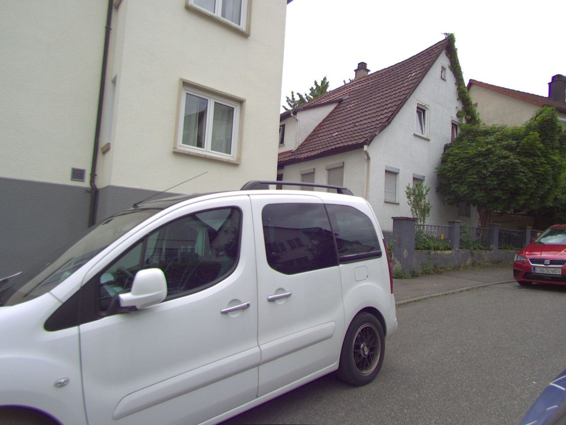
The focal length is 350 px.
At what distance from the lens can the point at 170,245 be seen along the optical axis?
144 inches

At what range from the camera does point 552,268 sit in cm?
758

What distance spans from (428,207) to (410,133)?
298 centimetres

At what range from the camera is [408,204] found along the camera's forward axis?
12.3 metres

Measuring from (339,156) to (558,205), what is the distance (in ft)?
30.5

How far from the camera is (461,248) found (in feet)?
36.4

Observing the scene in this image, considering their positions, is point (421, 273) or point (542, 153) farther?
point (542, 153)

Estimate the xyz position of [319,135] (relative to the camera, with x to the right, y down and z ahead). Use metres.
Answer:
(1.51, -3.10, 14.74)

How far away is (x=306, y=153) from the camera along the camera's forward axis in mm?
13471

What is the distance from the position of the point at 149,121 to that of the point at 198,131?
1223 mm

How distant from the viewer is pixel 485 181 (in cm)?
1171

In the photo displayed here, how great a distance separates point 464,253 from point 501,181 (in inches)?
102

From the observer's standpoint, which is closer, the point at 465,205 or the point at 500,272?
the point at 500,272

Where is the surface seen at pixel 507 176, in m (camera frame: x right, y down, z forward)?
(7.17, -1.11, 11.34)

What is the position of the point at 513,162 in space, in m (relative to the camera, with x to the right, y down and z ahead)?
(7.25, -1.52, 11.15)

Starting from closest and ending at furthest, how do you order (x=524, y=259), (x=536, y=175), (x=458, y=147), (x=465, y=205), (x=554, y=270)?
(x=554, y=270)
(x=524, y=259)
(x=536, y=175)
(x=458, y=147)
(x=465, y=205)

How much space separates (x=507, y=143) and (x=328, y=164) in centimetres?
584

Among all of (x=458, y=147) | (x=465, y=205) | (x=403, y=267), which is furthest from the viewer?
(x=465, y=205)

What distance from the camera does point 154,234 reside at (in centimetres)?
218

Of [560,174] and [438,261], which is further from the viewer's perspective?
[560,174]

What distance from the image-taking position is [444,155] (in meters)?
13.7

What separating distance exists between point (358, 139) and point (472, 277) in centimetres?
496

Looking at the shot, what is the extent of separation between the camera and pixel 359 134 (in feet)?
38.3
